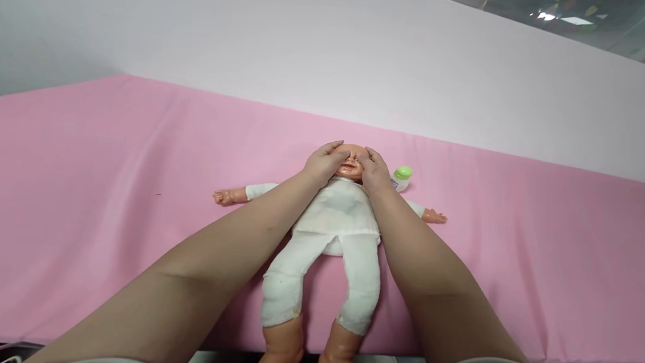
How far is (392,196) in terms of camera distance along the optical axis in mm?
361

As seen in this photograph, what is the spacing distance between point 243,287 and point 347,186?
254mm

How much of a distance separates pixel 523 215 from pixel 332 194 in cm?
58.3

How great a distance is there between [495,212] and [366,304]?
0.486 m

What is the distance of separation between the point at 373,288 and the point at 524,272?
37.2 cm

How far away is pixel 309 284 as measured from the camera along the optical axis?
1.054ft

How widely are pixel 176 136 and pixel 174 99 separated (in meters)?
0.261

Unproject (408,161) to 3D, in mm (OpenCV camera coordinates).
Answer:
(290, -86, 591)

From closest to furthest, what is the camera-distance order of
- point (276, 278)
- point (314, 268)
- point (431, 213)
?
point (276, 278), point (314, 268), point (431, 213)

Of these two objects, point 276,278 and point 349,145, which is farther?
point 349,145

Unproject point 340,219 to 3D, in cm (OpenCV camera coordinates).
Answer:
(3.3, 8.6, 33.7)

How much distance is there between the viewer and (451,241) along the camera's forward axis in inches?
15.25

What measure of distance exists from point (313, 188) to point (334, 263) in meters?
0.177

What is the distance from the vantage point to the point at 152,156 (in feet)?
1.707

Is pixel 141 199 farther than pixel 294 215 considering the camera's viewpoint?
Yes

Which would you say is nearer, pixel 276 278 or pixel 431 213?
pixel 276 278

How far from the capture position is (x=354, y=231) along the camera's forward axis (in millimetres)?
320

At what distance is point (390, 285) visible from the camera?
1.041ft

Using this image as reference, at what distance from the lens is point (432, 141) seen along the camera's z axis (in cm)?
73.4

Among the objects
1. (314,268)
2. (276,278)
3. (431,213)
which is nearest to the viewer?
(276,278)

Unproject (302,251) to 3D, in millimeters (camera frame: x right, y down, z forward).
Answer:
(-25, 134, 298)

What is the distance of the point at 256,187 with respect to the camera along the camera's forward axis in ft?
1.363

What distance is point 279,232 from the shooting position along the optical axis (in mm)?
334
